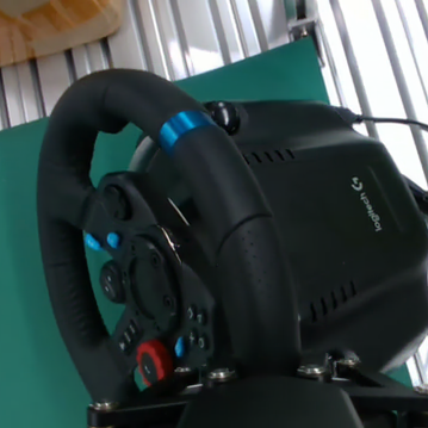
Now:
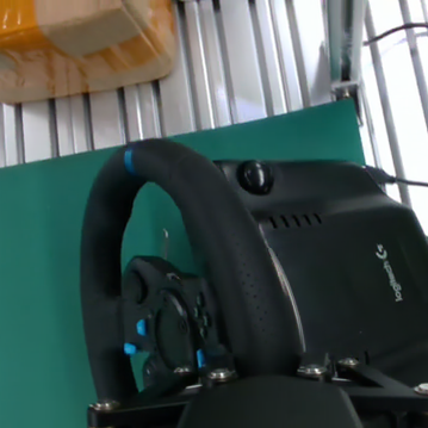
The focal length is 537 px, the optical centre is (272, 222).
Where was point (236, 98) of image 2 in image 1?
[190, 49]
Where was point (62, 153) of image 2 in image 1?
[13, 123]
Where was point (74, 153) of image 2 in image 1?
[26, 122]
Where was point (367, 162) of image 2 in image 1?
[332, 102]
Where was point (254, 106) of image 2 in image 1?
[210, 54]
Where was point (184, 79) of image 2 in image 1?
[134, 34]
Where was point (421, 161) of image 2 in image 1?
[387, 97]
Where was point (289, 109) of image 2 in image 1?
[246, 54]
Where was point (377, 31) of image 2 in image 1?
out of view
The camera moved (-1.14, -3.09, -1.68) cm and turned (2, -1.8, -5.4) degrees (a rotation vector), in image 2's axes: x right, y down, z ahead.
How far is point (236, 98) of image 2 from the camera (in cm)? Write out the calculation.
Match in image 1: (190, 49)
Lens distortion: small
Corrected for the turn = (190, 49) rotated by (-2, 1.8, 5.4) degrees = (223, 64)
Parallax in y = 64 - 98 = -34 px
Pixels from centre = 64 - 222 = -158 px
Depth = (focal length * move down - pixels from centre * move ahead) / parallax = (537 * (-3.09) - (-158) * (-1.68)) / (-34) = (-1659.33 - 265.44) / (-34) = -1924.77 / (-34) = 56.6 cm
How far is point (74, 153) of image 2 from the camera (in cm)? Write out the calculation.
Match in image 1: (26, 122)
Lens distortion: small
Corrected for the turn = (26, 122) rotated by (-2, 1.8, 5.4) degrees = (57, 121)
Parallax in y = 121 - 153 = -32 px
Pixels from centre = 121 - 222 = -101 px
Depth = (focal length * move down - pixels from centre * move ahead) / parallax = (537 * (-3.09) - (-101) * (-1.68)) / (-32) = (-1659.33 - 169.68) / (-32) = -1829.01 / (-32) = 57.2 cm
